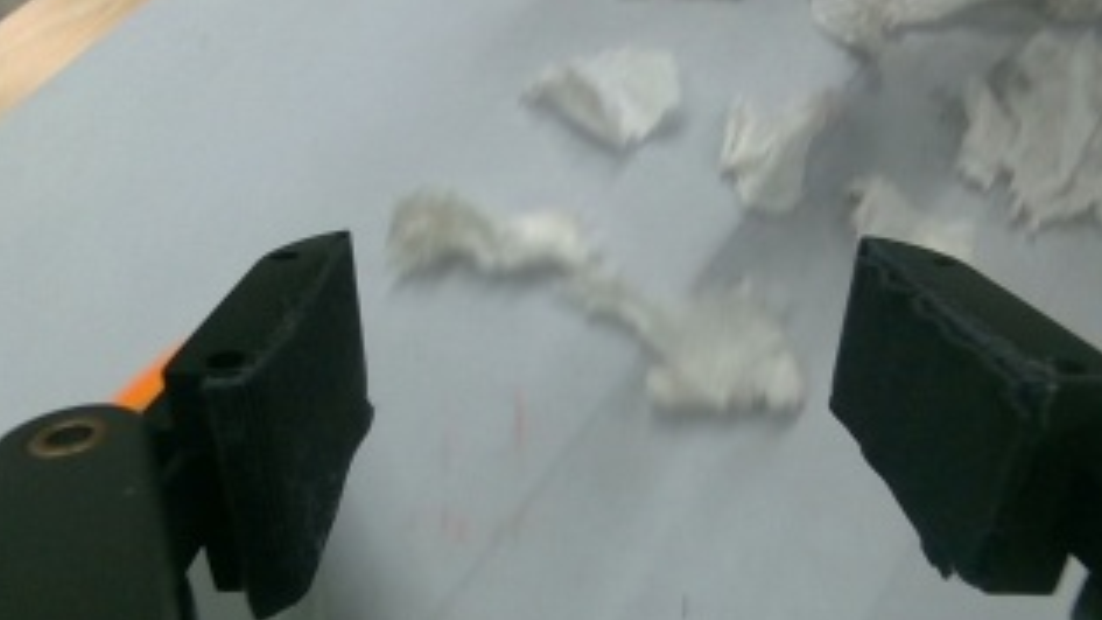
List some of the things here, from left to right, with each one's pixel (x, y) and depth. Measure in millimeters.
1. orange object: [141, 390]; 249 mm
2. crumpled white tissue: [432, 229]; 252 mm
3. crumpled white tissue: [613, 96]; 286 mm
4. crumpled white tissue: [715, 352]; 235 mm
5. crumpled white tissue: [764, 152]; 265 mm
6. crumpled white tissue: [883, 208]; 248 mm

